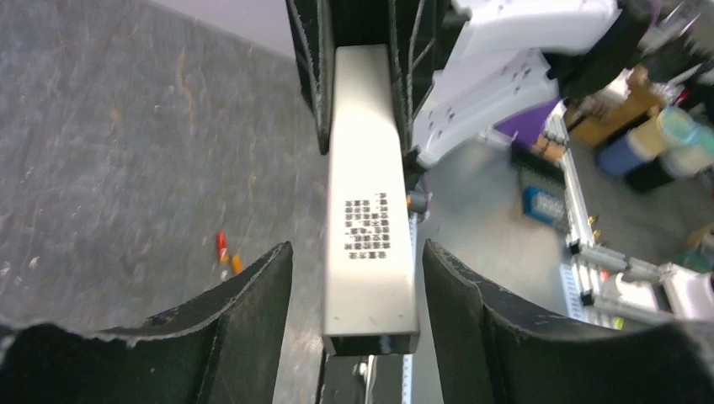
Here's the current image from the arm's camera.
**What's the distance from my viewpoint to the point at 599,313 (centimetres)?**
72.6 centimeters

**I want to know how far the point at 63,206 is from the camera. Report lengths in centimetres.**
44.4 centimeters

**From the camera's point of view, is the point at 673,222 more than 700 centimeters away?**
no

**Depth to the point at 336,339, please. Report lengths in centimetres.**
10.4 centimeters

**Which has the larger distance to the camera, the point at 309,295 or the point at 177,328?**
the point at 309,295

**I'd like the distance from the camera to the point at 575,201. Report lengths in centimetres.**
88.1 centimeters

